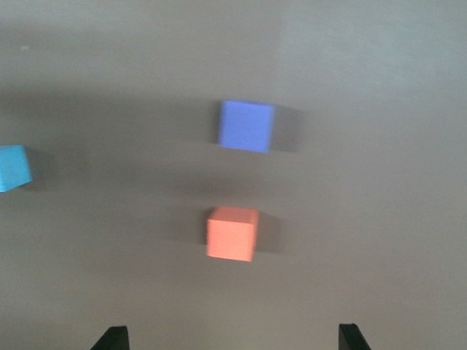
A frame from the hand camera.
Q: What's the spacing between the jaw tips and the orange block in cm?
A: 35.0 cm
